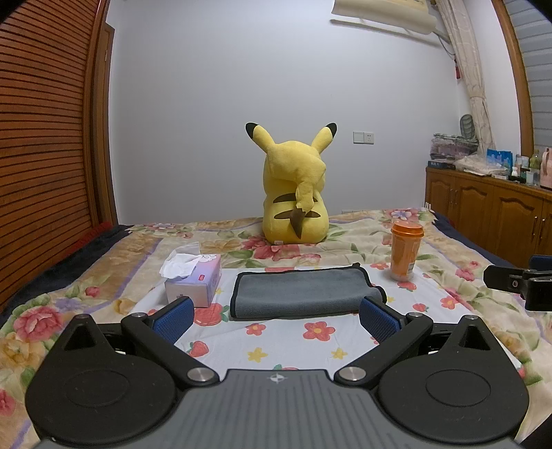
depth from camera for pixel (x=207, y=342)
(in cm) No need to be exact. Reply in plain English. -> Seen from the camera, pixel (x=207, y=342) lies at a depth of 38 cm.
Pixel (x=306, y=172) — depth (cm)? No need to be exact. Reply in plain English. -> The estimated depth of pixel (x=306, y=172) from the camera is 79 cm.
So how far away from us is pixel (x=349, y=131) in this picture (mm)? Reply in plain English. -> Pixel (x=349, y=131) has a depth from the camera of 1740 mm.
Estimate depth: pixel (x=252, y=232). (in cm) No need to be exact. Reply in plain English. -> Seen from the camera, pixel (x=252, y=232) lies at a depth of 99 cm.
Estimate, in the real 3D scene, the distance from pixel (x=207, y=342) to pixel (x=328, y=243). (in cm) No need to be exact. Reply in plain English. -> Pixel (x=207, y=342) and pixel (x=328, y=243) sit about 57 cm from each other.
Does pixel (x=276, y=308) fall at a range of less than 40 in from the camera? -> yep
